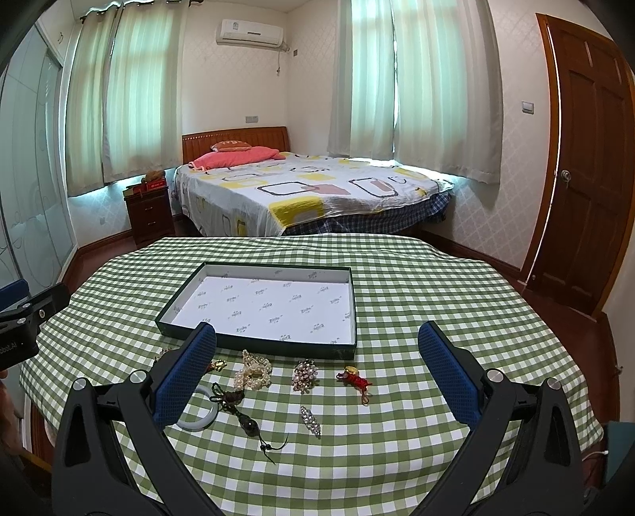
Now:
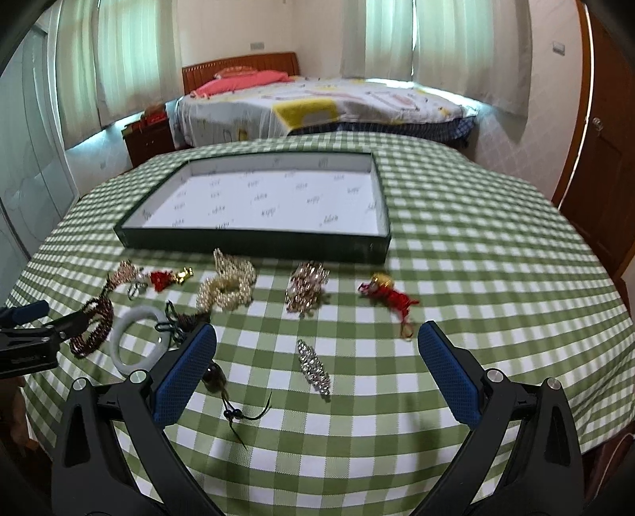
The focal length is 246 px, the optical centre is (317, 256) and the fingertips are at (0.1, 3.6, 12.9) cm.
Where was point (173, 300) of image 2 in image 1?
[216, 381]
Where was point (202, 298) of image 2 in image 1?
[238, 382]
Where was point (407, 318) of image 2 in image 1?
[366, 392]
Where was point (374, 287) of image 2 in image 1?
[346, 375]
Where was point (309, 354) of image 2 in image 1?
[308, 413]
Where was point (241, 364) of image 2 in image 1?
[268, 420]
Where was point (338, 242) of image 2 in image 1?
[323, 348]
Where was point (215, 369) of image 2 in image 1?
[253, 423]
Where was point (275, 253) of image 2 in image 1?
[283, 352]
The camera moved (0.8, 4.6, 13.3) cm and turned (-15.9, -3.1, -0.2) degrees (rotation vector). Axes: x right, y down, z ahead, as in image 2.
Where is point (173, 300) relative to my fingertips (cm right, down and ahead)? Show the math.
Same point in image 1: (216, 381)
Lens distortion: significant, but it mostly cancels in the depth
Corrected for the turn = (216, 381) rotated by (15.9, 3.1, 0.2) degrees = (239, 302)
Shift in x = 239 - 173 = 66 px
Pixels from centre = 239 - 317 = -78 px
Depth = (focal length × move right - pixels from centre × move ahead) / shift = (246 × 0.8 - (-78) × 13.3) / 66 = (196.8 - (-1037.4)) / 66 = 1234.2 / 66 = 18.7 cm
Right of the camera ≈ -12.7 cm
Down from the camera ≈ 3.9 cm
Offset = (right, down, depth) - fingertips = (-12.7, 3.9, 18.7) - (0.1, 3.6, 12.9) = (-12.8, 0.3, 5.8) cm
Between the fingers? no
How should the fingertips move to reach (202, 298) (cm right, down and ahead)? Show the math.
Same point in image 1: (238, 382)
Lens distortion: too large to triangulate
Estimated depth ≈ 18.7 cm
Right of the camera ≈ -9.7 cm
Down from the camera ≈ 3.6 cm
Offset = (right, down, depth) - fingertips = (-9.7, 3.6, 18.7) - (0.1, 3.6, 12.9) = (-9.8, 0.0, 5.8) cm
Between the fingers? no
